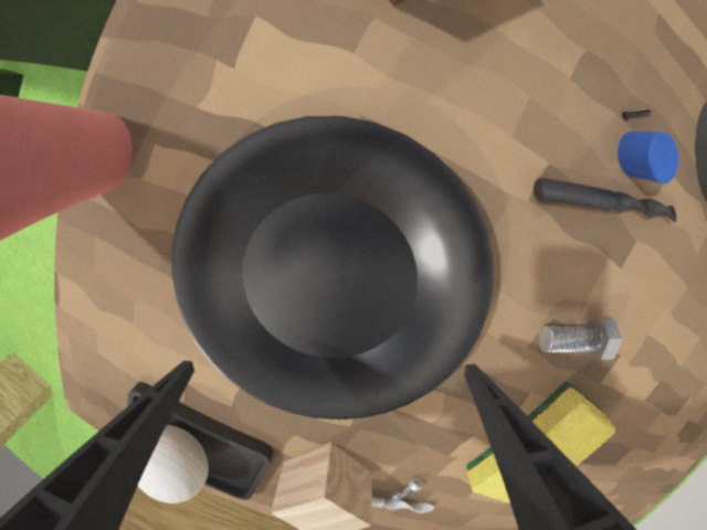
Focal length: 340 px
Q: Which gripper-frame move puts the fingers right at the ball (millimetres)? Use a full sentence.
A: In the end effector's own frame, reaching the ball takes a move of 110 millimeters to the left, 110 millimeters down and 23 millimeters forward.
Q: How far does the block at pixel (x=324, y=491) sit from the gripper fingertips (millimetres)? Use a full sentence.
A: The block at pixel (x=324, y=491) lies roughly 117 millimeters from the fingertips.
Q: Move the end effector until it points at the drill bit at pixel (x=598, y=198) — how far in each direction, sideways and vertical (millimetres)? Use a full sentence.
A: Pointing the fingers straight at the drill bit at pixel (x=598, y=198) calls for a shift of 140 millimeters to the right and 63 millimeters up.
Q: how far till the fingertips are even with the drill bit at pixel (x=598, y=198)
In millimetres, please. Use a full sentence.
A: Moving straight along its axis, the tool tip reaches the level of the drill bit at pixel (x=598, y=198) after 47 millimeters.
Q: sideways move needed to align with the bolt at pixel (x=583, y=339) (millimetres)? Use a full sentence.
A: Taken left-right from the claw, the bolt at pixel (x=583, y=339) is located 147 millimeters to the right.
Q: wrist cam says up or down from the gripper's centerline for the cup? Use a full sentence.
A: Per the wrist feed, pointing the jaws at the cup needs a move up.
Q: Figure out the distance from the fingertips to the bolt at pixel (x=412, y=485). In millimetres, please. Use a full sentence.
A: The gap between the jaw tips and the bolt at pixel (x=412, y=485) is about 177 millimeters.
